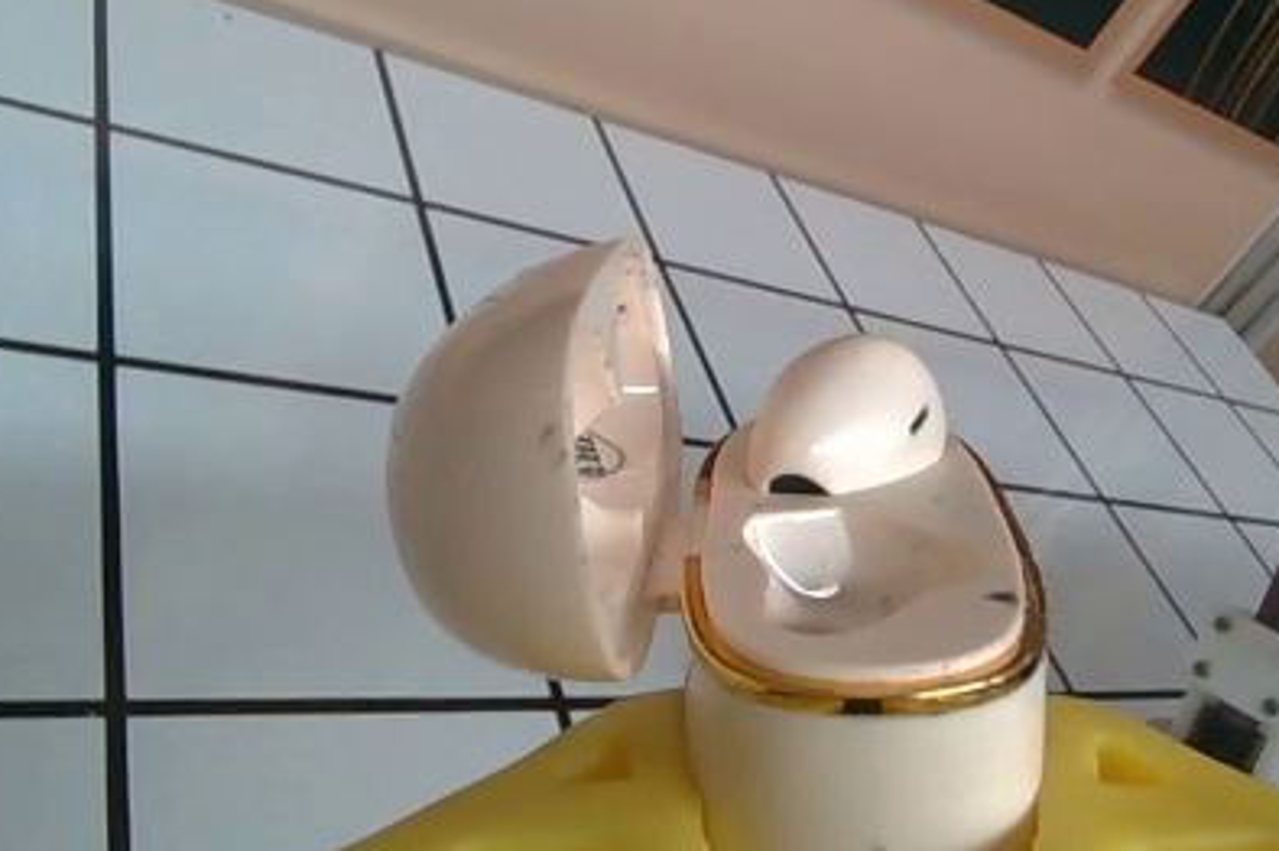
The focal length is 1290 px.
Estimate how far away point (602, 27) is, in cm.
59.2
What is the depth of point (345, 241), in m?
0.404
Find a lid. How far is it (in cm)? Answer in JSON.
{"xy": [533, 459], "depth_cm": 7.1}
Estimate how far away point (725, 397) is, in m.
0.460
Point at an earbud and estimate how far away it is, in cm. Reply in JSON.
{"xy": [852, 420], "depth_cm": 8.9}
